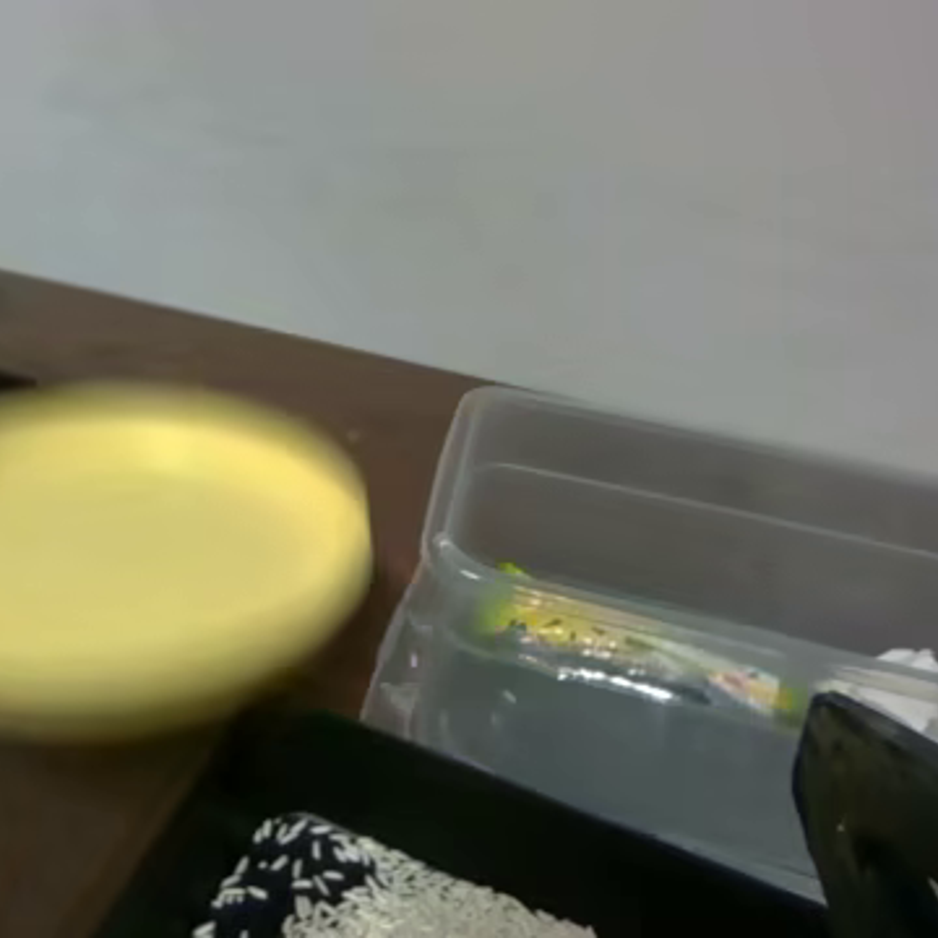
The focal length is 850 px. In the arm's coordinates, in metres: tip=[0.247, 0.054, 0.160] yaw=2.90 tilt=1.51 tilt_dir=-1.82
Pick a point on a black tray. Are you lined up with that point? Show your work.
Black tray: at (293, 746)
Spot straight below the gripper: below the picture
Gap right in the picture: about -0.009 m
Gap up in the picture: about 0.140 m
Picture right, in the arm's axes = (cos(yaw), sin(yaw)) = (cos(2.90), sin(2.90)) = (-0.971, 0.239)
Picture up, in the arm's axes = (-sin(yaw), cos(yaw)) = (-0.239, -0.971)
Move = gap right * picture right + gap up * picture up = -0.009 * (-0.971, 0.239) + 0.140 * (-0.239, -0.971) = (-0.025, -0.138) m
Goal = tip + move = (0.247, 0.054) + (-0.025, -0.138) = (0.222, -0.084) m
Length of the move = sqrt((-0.025)^2 + (-0.138)^2) = 0.140 m
Lined up (within 0.02 m)? 0.140 >= 0.02, so no
